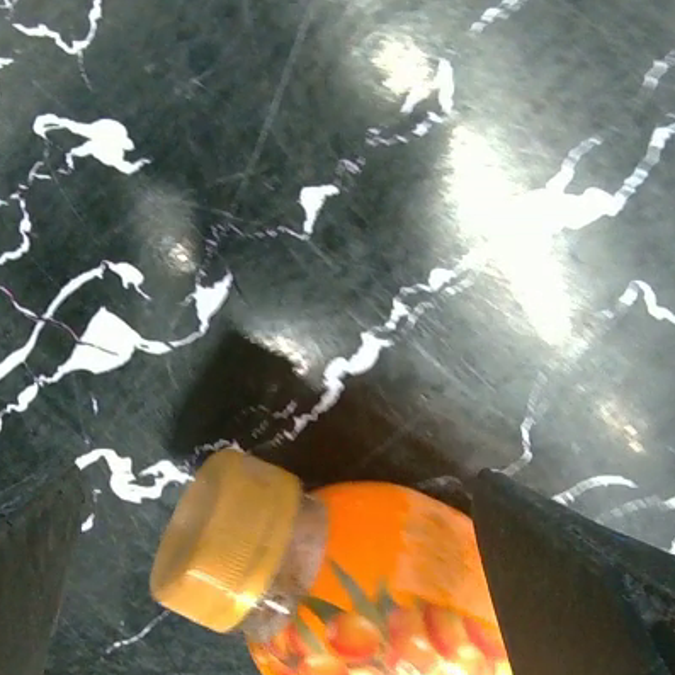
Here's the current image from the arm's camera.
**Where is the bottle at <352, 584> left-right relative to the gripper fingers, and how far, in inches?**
Right by 0.6 inches

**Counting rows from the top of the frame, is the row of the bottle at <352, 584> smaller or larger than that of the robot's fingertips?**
Larger

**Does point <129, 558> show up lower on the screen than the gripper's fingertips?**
Yes

